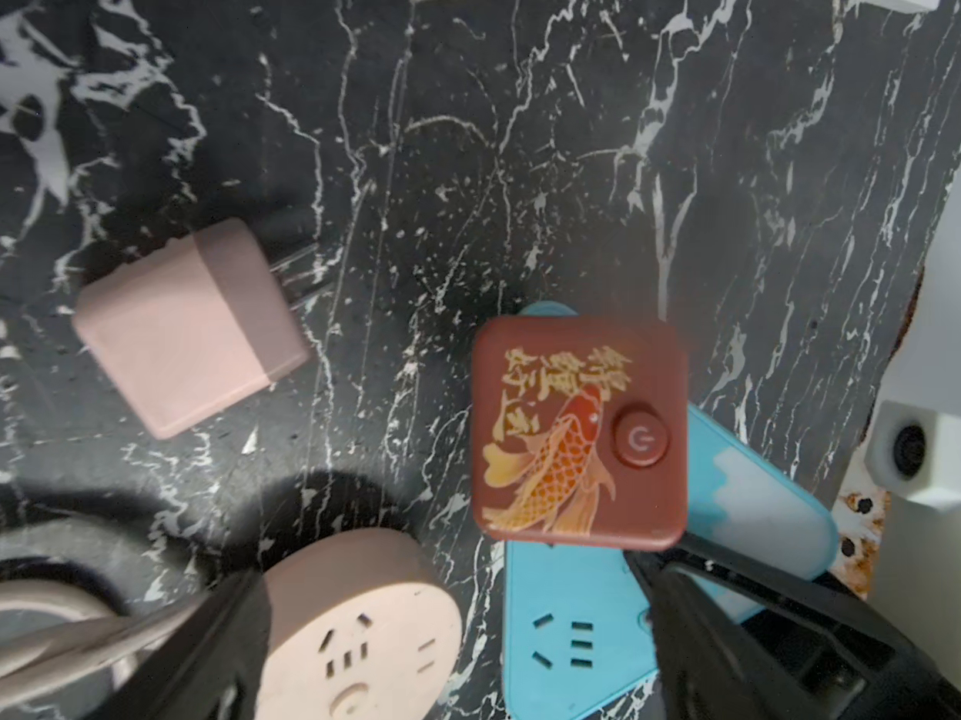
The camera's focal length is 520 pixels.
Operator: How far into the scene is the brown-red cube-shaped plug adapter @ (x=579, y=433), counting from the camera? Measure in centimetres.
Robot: 12.9 centimetres
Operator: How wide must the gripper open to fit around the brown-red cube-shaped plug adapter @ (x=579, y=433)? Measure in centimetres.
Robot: 5.4 centimetres
